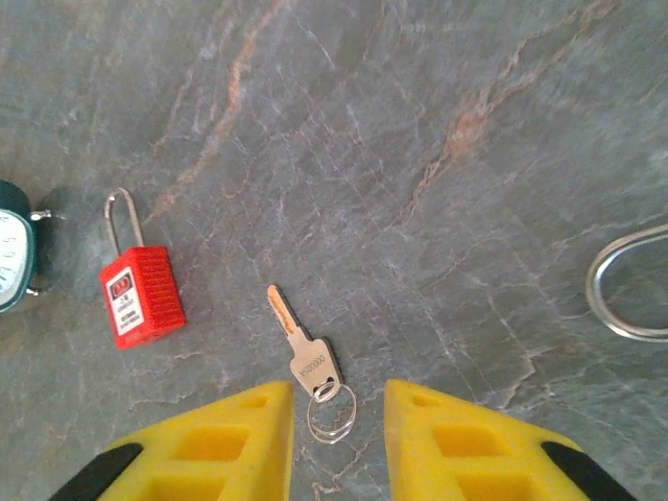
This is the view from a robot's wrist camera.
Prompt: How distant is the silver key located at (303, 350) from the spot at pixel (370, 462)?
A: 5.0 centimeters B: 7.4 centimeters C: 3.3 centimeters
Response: A

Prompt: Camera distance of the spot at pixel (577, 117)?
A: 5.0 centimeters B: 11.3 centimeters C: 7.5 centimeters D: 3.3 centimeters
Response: B

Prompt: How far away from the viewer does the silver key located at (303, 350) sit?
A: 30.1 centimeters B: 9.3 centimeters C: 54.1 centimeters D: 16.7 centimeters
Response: D

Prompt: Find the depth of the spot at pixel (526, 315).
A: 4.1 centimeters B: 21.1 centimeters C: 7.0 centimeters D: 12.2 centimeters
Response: D

